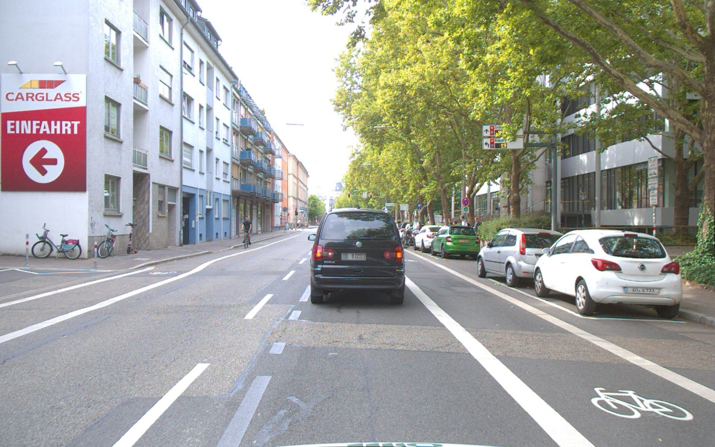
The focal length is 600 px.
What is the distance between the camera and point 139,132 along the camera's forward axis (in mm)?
28489

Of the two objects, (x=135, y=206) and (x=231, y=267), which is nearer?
(x=231, y=267)

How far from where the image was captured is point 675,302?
10.4 meters

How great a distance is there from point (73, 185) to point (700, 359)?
20.6 meters

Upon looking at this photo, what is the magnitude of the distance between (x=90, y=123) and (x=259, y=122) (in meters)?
45.0

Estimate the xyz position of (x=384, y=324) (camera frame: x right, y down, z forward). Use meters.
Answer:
(0.32, 1.49, 8.96)

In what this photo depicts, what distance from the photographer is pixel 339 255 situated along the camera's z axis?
33.4 ft

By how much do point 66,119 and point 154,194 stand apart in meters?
8.22

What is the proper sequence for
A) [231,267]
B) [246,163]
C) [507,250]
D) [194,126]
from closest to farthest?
[507,250], [231,267], [194,126], [246,163]

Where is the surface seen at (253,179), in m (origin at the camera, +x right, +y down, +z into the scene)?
(-11.19, -3.89, 61.25)

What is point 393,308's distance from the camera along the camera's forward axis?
414 inches

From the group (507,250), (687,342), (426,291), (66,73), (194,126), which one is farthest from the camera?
(194,126)

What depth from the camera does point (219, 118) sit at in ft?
144

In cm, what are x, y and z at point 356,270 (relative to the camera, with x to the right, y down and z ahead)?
(-12, 82, 1010)

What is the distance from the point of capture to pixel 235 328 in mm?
8448

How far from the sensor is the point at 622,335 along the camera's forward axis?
8.55m

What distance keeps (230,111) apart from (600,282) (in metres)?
41.9

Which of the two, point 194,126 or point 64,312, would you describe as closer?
point 64,312

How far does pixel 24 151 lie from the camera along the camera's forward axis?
21572 mm

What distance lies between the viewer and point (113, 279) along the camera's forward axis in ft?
52.0

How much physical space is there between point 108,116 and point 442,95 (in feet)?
45.7

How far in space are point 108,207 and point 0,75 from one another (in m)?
6.52

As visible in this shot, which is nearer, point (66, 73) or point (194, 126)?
point (66, 73)
